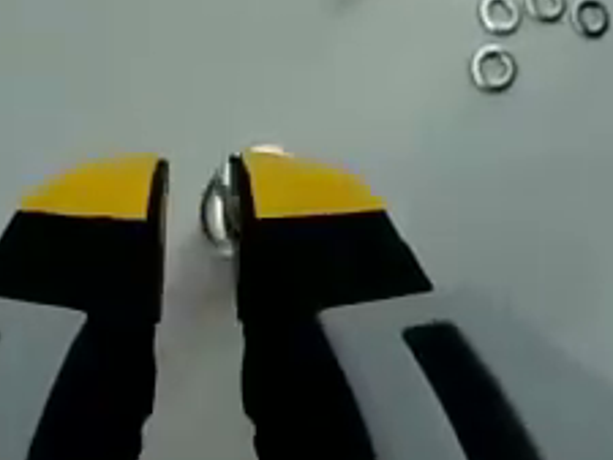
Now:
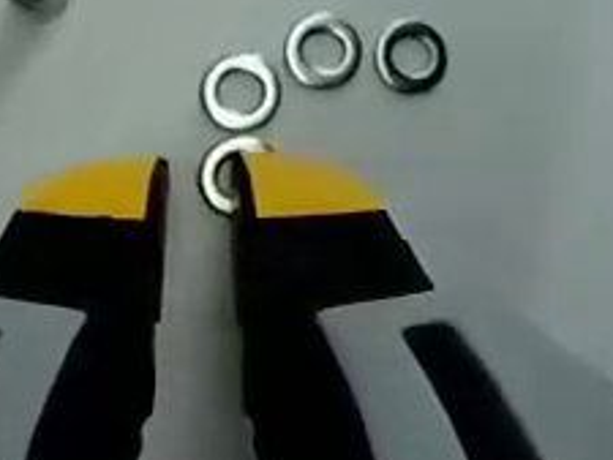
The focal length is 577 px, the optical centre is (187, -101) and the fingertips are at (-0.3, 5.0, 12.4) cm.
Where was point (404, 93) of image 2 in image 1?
[584, 36]
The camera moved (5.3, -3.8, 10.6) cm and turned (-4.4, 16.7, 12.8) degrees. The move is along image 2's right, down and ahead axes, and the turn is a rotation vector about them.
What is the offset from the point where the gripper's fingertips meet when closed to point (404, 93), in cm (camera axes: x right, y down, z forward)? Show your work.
In image 1: (584, 36)
Lens distortion: significant, but it mostly cancels in the depth
Without the rotation = (584, 36) rotated by (4.4, -16.7, -12.8) degrees = (383, -86)
Shift in y = -86 - 93 = -179 px
Pixels from centre = -86 - (-101) = 15 px
Depth = (focal length * move down - pixels from centre * move ahead) / shift = (577 * (-3.8) - 15 * 10.6) / (-179) = (-2192.6 - 159) / (-179) = -2351.6 / (-179) = 13.1 cm
Right of the camera ≈ 5.4 cm
Down from the camera ≈ 4.9 cm
From the fingertips = (right, down, depth) - fingertips = (5.4, 4.9, 13.1) - (-0.3, 5.0, 12.4) = (5.7, -0.1, 0.7) cm
Between the fingers? no
